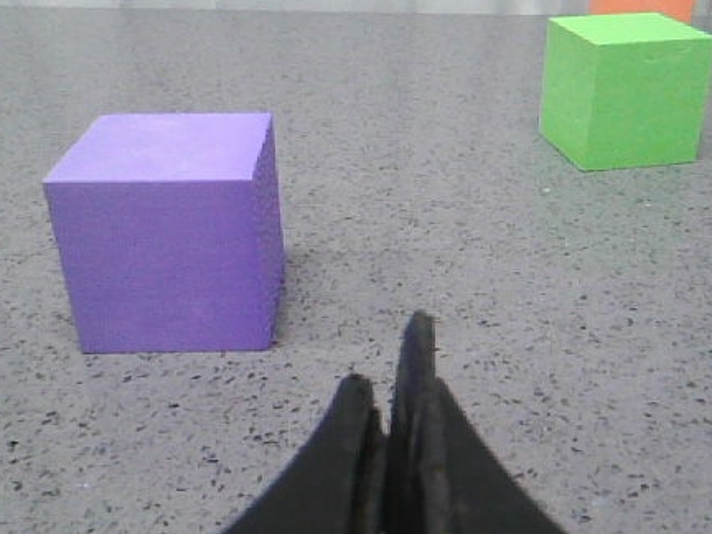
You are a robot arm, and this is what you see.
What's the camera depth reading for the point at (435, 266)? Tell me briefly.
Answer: 308 mm from the camera.
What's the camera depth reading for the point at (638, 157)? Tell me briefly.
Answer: 388 mm from the camera.
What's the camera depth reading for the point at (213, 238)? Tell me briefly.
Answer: 243 mm from the camera.
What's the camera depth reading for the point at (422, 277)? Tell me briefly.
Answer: 301 mm from the camera.
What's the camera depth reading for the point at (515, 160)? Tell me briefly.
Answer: 402 mm from the camera.
